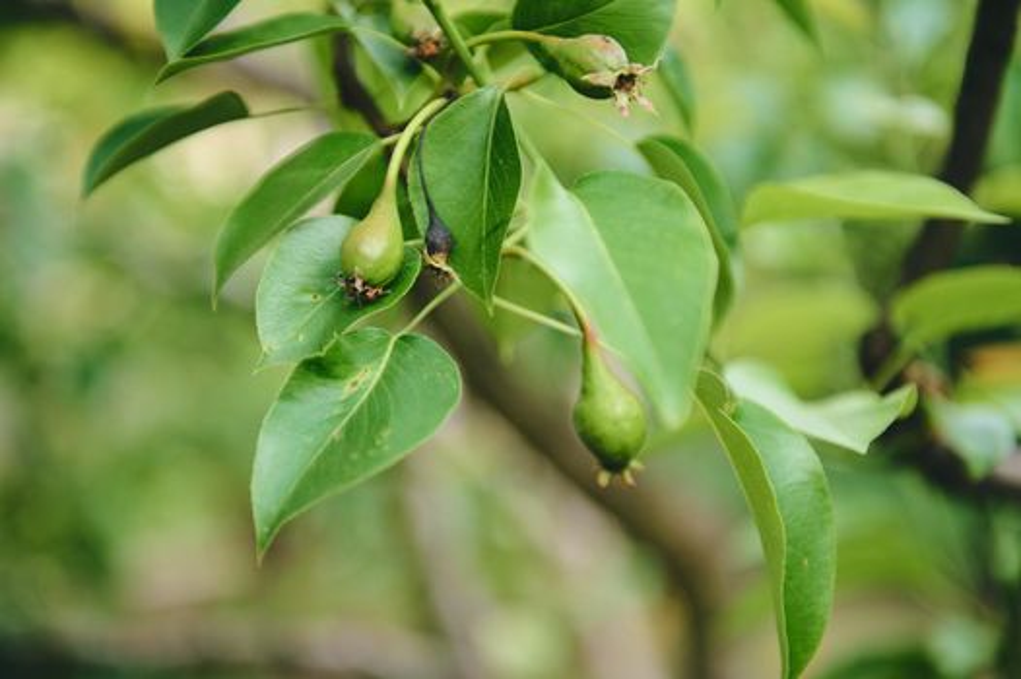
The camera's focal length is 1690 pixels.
* **the green leaf @ (x=633, y=272) z distance from camera:** 0.323 m
* **the small unripe pear @ (x=608, y=414) range from camera:** 0.372 m
* **range the small unripe pear @ (x=608, y=414) to point (x=327, y=291):** 0.067 m
* **depth at point (x=352, y=361):** 0.358 m
* **point (x=691, y=282) depth estimate:** 0.317 m
* **distance from point (x=352, y=361) to the green leaf @ (x=633, y=272):** 0.069 m
* **depth to point (x=327, y=291):** 0.365 m
